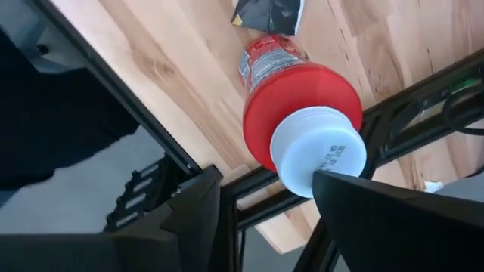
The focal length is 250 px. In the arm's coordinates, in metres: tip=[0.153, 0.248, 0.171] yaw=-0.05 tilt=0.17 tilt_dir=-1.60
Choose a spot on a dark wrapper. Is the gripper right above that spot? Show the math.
Dark wrapper: at (265, 15)
Going straight down, the gripper lands at: (262, 145)
Error right in the picture ≈ 0.010 m
Error up in the picture ≈ 0.055 m
Picture right, in the arm's axes = (cos(yaw), sin(yaw)) = (cos(-0.05), sin(-0.05)) = (0.999, -0.050)
Picture up, in the arm's axes = (-sin(yaw), cos(yaw)) = (0.050, 0.999)
Move = error right * picture right + error up * picture up = 0.010 * (0.999, -0.050) + 0.055 * (0.050, 0.999) = (0.013, 0.054) m
Target = tip + move = (0.153, 0.248) + (0.013, 0.054) = (0.166, 0.302) m
Distance to move = sqrt(0.013^2 + 0.054^2) = 0.056 m
Lined up (within 0.02 m)? 0.056 >= 0.02, so no
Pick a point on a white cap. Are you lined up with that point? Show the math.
White cap: at (305, 120)
Going straight down, the gripper lands at: (262, 145)
Error right in the picture ≈ 0.016 m
Error up in the picture ≈ 0.025 m
Picture right, in the arm's axes = (cos(yaw), sin(yaw)) = (cos(-0.05), sin(-0.05)) = (0.999, -0.050)
Picture up, in the arm's axes = (-sin(yaw), cos(yaw)) = (0.050, 0.999)
Move = error right * picture right + error up * picture up = 0.016 * (0.999, -0.050) + 0.025 * (0.050, 0.999) = (0.017, 0.024) m
Target = tip + move = (0.153, 0.248) + (0.017, 0.024) = (0.170, 0.272) m
Distance to move = sqrt(0.017^2 + 0.024^2) = 0.029 m
Lined up (within 0.02 m)? 0.029 >= 0.02, so no
